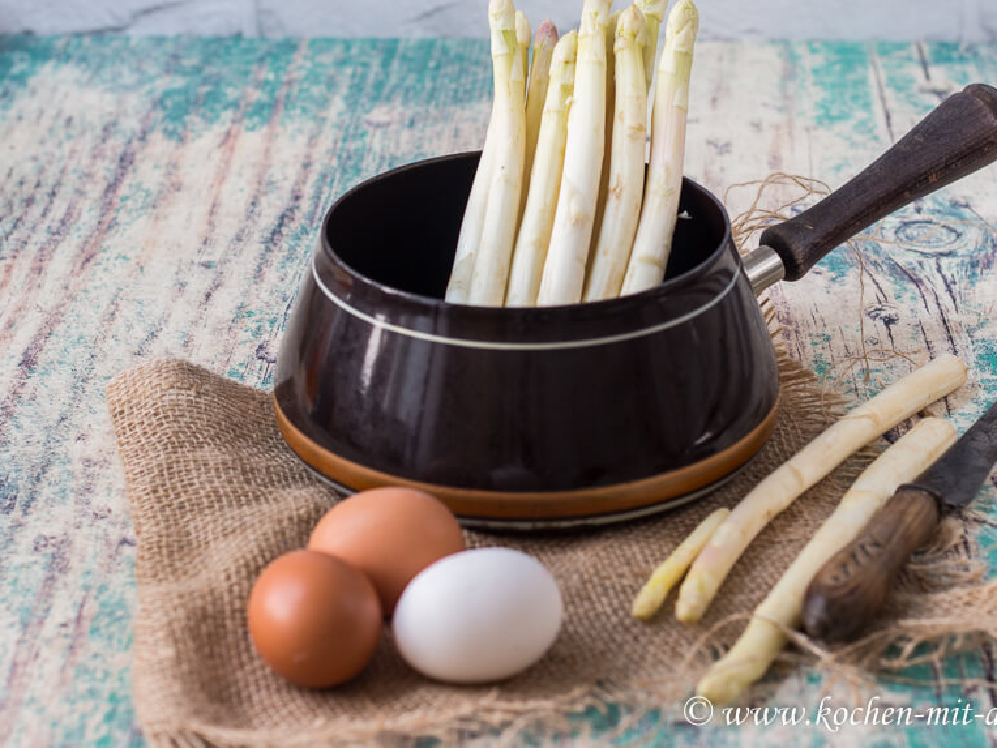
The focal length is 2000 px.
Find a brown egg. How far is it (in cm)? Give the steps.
Pixel: (389, 537)
Edge pixels: (309, 537), (462, 537)
Span in pixels = 462 - 309 = 153 px
Real span ~ 5.1 cm
Depth = focal length * real span / span in pixels = 2000 * 5.1 / 153 = 66.7 cm
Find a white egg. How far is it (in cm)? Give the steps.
Pixel: (478, 615)
Edge pixels: (394, 638), (560, 594)
Span in pixels = sqrt((560 - 394)**2 + (638 - 594)**2) = 172 px
Real span ~ 5.5 cm
Depth = focal length * real span / span in pixels = 2000 * 5.5 / 172 = 64.0 cm
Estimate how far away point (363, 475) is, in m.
0.720
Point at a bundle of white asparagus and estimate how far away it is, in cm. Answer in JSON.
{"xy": [577, 155], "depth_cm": 76.9}
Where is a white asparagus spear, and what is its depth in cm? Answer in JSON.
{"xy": [580, 161], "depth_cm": 76.8}
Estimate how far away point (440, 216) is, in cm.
83.5
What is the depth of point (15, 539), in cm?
75.0
